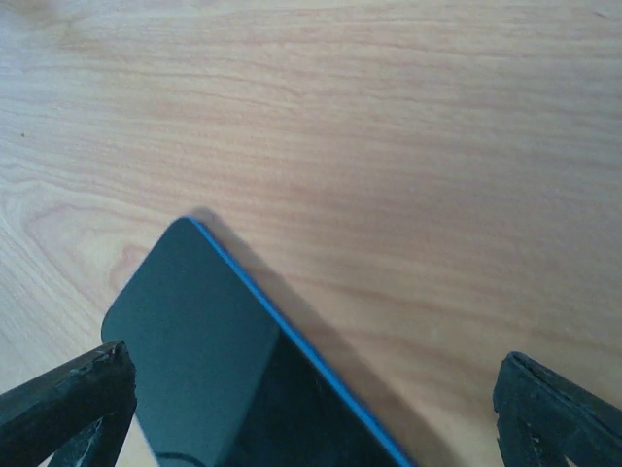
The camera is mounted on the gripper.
**Question:** I'm teleoperating. How do I nudge the gripper in its own frame to get to the phone? (in mm)
**Answer:** I'd say 27 millimetres left, 33 millimetres down and 18 millimetres forward.

